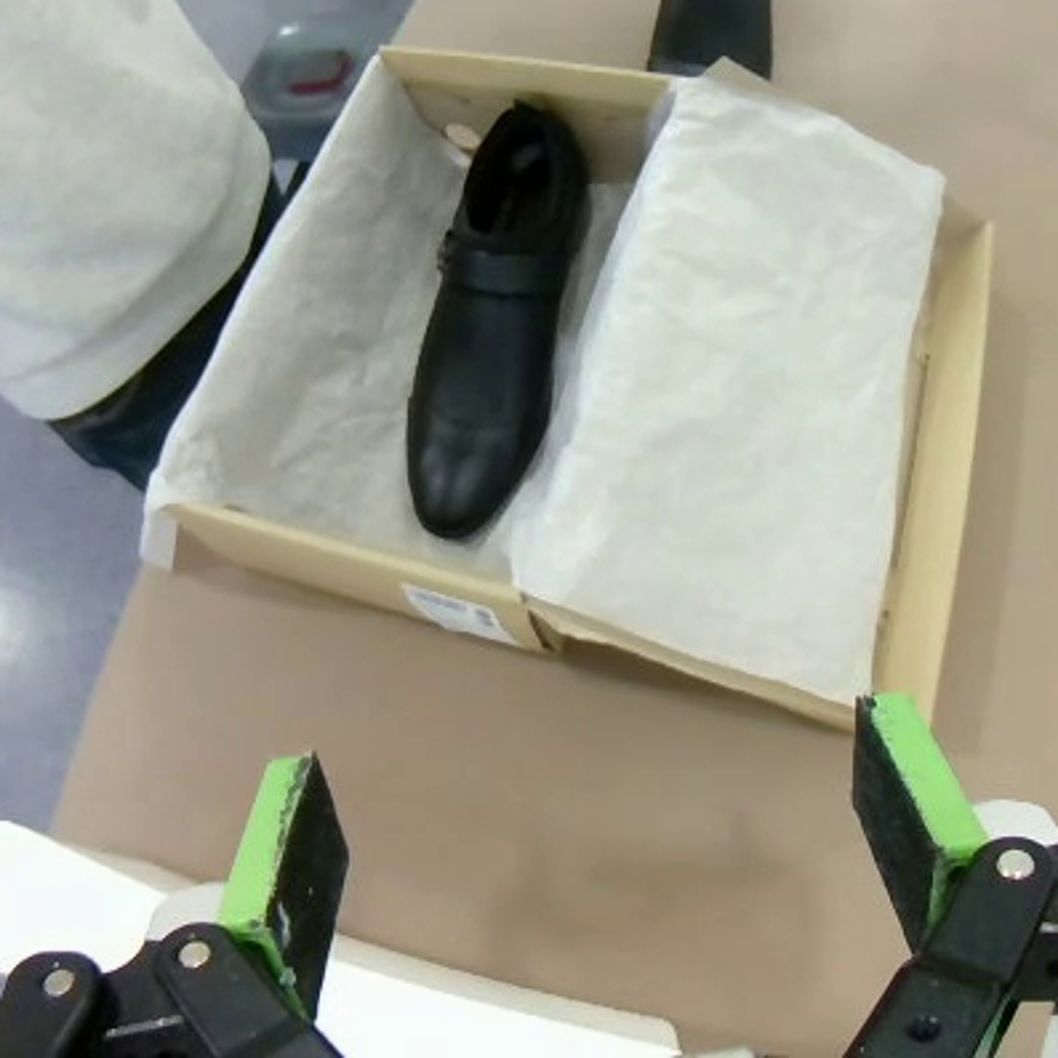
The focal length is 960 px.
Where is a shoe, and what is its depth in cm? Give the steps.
Location: (483, 371)
Opposite edges: (452, 536), (540, 111)
Span in the image = sqrt((540 - 452)^2 + (536 - 111)^2) = 434 px
Actual span ≈ 27.9 cm
Depth = focal length * actual span / span in the image = 960 * 27.9 / 434 = 61.7 cm
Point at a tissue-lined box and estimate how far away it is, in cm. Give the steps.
Location: (283, 465)
Opposite edges: (252, 276), (972, 449)
Span in the image = sqrt((972 - 252)^2 + (449 - 276)^2) = 740 px
Actual span ≈ 43.3 cm
Depth = focal length * actual span / span in the image = 960 * 43.3 / 740 = 56.2 cm
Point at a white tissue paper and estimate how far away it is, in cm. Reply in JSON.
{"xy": [715, 518], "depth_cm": 49.3}
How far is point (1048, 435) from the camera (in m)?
0.571
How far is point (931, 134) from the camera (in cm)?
66.6
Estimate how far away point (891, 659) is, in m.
0.520
